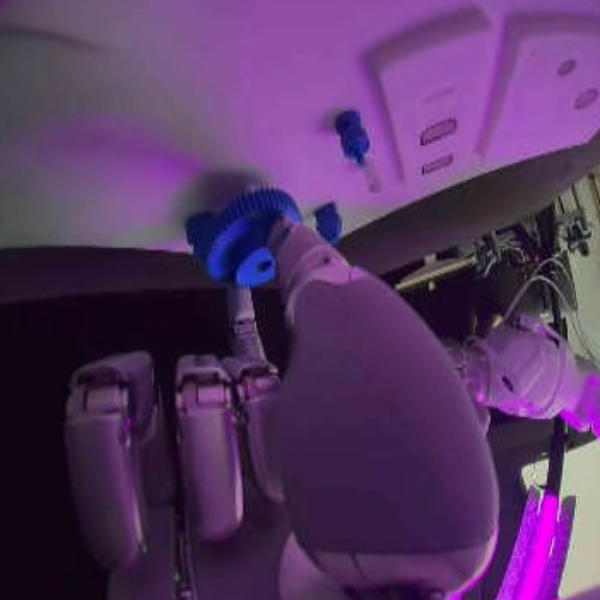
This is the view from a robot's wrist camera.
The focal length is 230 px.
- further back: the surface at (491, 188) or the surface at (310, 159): the surface at (491, 188)
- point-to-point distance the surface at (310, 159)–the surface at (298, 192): 1.2 inches
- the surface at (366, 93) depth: 3.5 inches
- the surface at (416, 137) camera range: 4.4 inches
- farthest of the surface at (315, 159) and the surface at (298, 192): the surface at (298, 192)
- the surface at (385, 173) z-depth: 6.2 inches
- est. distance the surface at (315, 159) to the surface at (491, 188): 9.2 inches
